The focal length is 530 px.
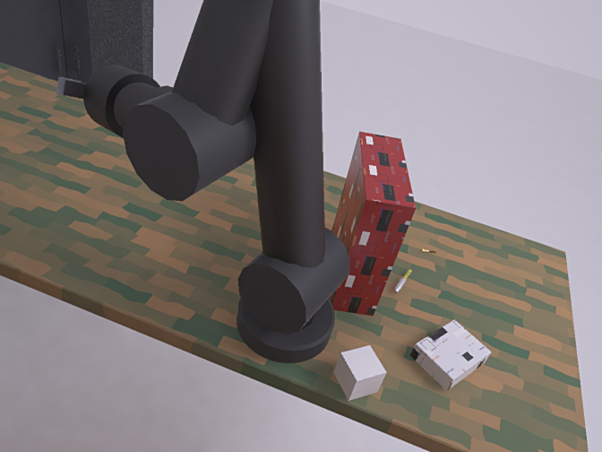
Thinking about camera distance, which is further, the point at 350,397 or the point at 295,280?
the point at 350,397

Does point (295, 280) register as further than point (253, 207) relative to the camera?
No

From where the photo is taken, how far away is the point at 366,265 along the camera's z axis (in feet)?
2.395

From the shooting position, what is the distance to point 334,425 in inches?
63.46

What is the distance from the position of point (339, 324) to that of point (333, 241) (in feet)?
0.489

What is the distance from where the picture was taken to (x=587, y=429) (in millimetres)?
1771

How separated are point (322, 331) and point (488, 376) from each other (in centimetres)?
24.6

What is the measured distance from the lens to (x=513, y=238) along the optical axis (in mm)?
1016

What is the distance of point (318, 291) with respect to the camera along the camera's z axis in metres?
0.642

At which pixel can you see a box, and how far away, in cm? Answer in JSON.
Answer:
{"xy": [450, 354], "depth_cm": 72.8}

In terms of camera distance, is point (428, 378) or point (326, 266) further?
point (428, 378)

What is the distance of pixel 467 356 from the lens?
73.1 centimetres

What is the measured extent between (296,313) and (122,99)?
32.5 cm

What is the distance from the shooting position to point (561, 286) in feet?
3.047

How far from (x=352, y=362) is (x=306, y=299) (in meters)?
0.111

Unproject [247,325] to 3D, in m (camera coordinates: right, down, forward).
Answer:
(-0.070, 0.130, 0.694)

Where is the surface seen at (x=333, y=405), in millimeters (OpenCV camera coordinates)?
(42, 231, 681)

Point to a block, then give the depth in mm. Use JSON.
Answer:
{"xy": [359, 372], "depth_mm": 657}

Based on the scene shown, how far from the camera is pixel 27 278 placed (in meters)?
0.744
